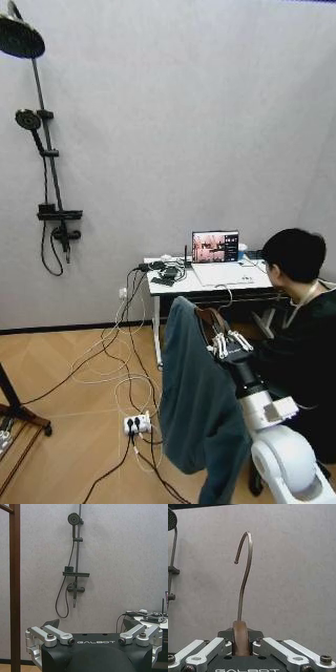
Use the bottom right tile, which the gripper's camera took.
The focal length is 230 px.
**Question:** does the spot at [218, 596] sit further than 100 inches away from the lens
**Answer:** No

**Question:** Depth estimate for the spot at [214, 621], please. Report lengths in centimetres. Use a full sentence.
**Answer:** From the viewpoint of this photo, the spot at [214, 621] is 145.4 centimetres away.

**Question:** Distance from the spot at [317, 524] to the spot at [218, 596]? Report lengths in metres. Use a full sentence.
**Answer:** In the real scene, the spot at [218, 596] and the spot at [317, 524] are separated by 0.808 metres, point to point.

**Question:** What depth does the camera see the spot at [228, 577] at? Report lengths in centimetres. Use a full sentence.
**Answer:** The distance from the camera to the spot at [228, 577] is 153.0 centimetres.

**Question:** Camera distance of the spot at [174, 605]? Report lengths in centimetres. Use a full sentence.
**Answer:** From where the picture was taken, the spot at [174, 605] is about 150.8 centimetres away.

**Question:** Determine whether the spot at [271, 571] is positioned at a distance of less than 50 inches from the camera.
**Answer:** No

